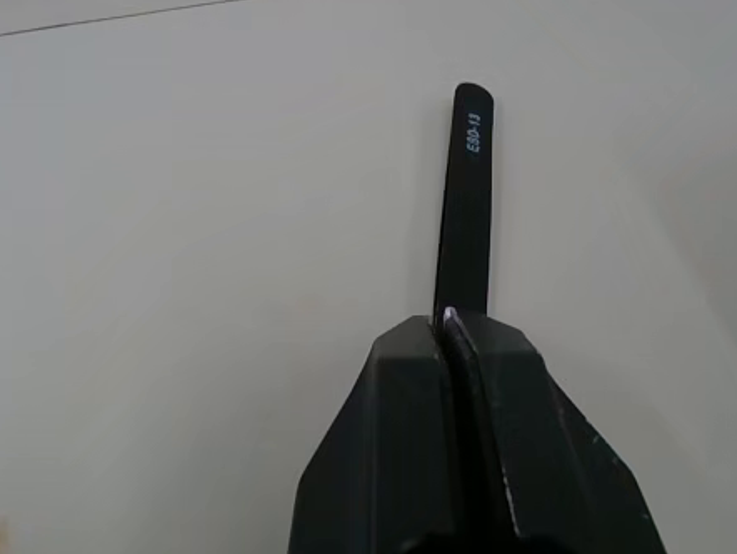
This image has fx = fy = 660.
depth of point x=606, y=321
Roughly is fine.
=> 11 centimeters
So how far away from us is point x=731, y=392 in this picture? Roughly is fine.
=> 10 centimeters
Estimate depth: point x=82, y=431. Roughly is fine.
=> 10 centimeters
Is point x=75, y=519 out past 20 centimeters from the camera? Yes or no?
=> no
